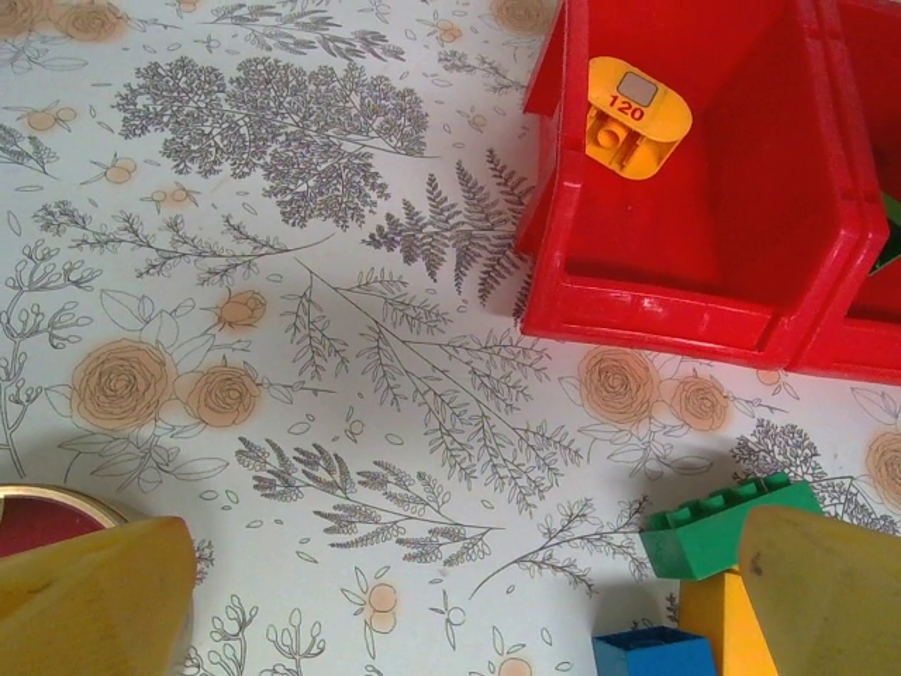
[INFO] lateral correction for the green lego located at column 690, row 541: right
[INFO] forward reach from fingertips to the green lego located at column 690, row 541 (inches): 3
